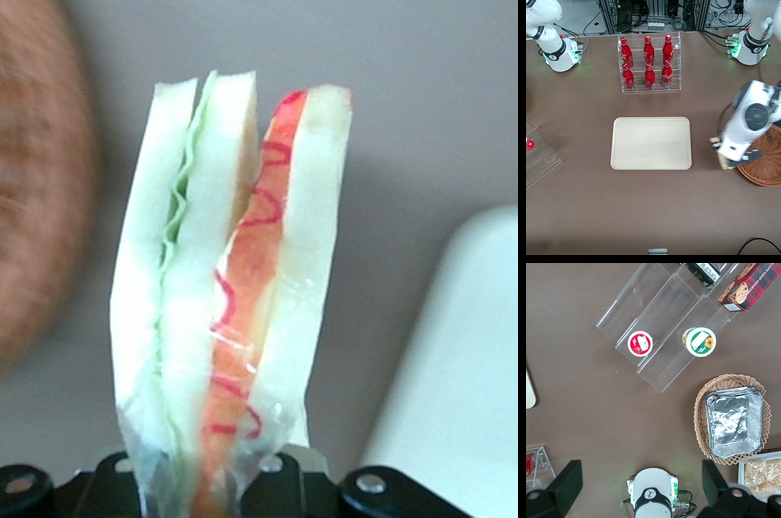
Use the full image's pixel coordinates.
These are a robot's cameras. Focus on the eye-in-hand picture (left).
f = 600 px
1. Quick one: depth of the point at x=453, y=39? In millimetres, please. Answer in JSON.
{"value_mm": 284}
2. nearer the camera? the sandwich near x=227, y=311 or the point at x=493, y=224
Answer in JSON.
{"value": "sandwich near x=227, y=311"}
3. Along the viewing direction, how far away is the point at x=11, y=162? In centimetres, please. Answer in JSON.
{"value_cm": 30.1}
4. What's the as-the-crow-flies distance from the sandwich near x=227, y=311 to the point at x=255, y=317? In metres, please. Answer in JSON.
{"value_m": 0.005}
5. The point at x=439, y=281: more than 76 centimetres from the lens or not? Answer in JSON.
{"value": false}
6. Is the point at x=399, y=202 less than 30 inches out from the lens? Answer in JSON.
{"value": true}
